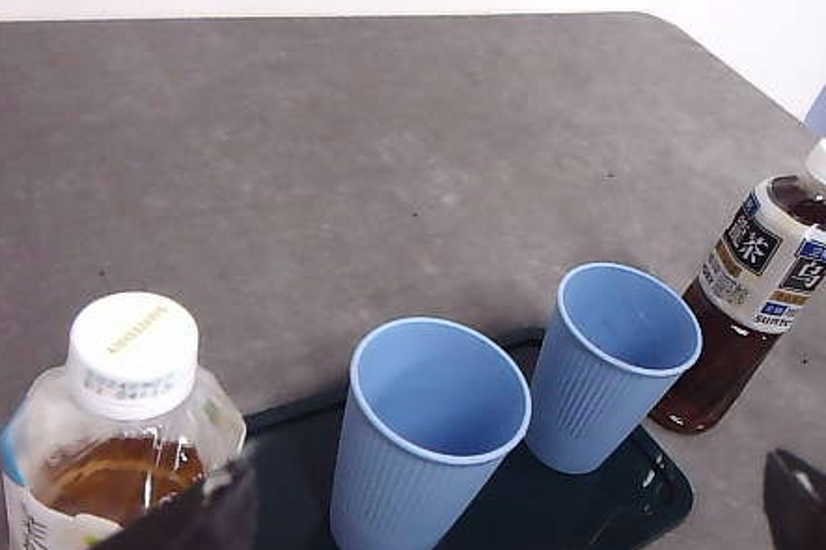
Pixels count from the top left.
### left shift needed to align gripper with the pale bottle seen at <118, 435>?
yes

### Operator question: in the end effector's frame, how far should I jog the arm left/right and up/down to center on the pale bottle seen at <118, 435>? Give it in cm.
10.3 to the left, 4.5 down

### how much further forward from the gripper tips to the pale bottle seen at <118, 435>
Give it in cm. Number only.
8.7

